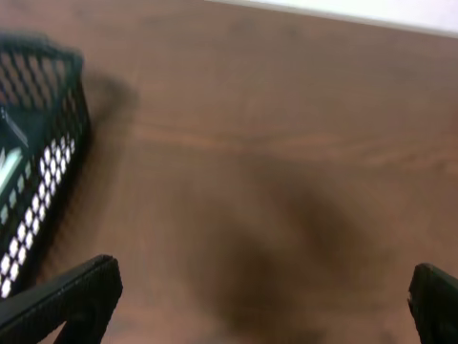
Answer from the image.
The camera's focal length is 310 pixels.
<question>What's the approach-axis offset to the black basket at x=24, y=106 from the fingertips? Give it in m.</question>
<answer>around 0.255 m</answer>
<question>From the jaws, how far left or right is the black basket? Give it in m.</question>
<answer>left by 0.258 m</answer>
